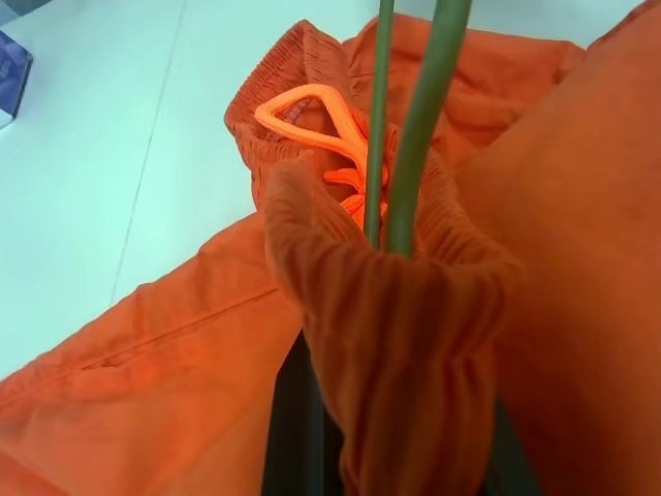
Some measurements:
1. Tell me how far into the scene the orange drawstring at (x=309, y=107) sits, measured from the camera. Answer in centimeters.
about 13.8 cm
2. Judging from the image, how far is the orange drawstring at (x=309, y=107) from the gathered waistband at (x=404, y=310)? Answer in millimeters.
about 95 mm
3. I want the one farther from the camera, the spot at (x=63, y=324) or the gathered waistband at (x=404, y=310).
the spot at (x=63, y=324)
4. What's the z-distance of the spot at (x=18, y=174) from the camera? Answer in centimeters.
about 38.5 cm
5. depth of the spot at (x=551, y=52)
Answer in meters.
about 0.167 m
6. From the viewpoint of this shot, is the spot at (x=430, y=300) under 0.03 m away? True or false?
false
